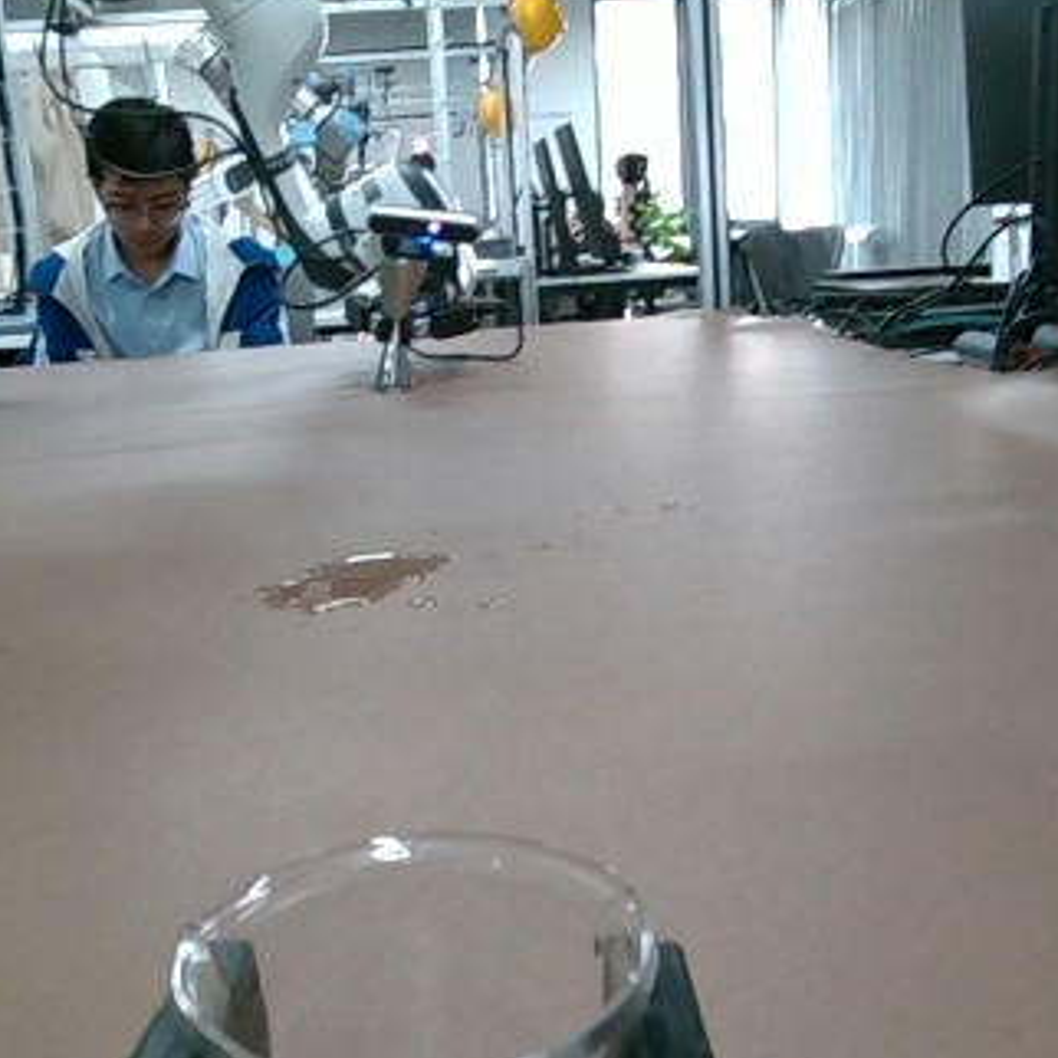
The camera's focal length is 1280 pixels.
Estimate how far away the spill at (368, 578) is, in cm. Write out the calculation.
True span ≈ 7.7 cm
Opposite edges: (265, 598), (443, 565)
Apparent span = √((443 - 265)² + (598 - 565)²) = 181 px
Distance from the camera = focal length · true span / apparent span = 1280 · 7.7 / 181 = 54.5 cm
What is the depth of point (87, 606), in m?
0.516
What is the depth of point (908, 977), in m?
0.227
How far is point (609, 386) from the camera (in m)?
1.101
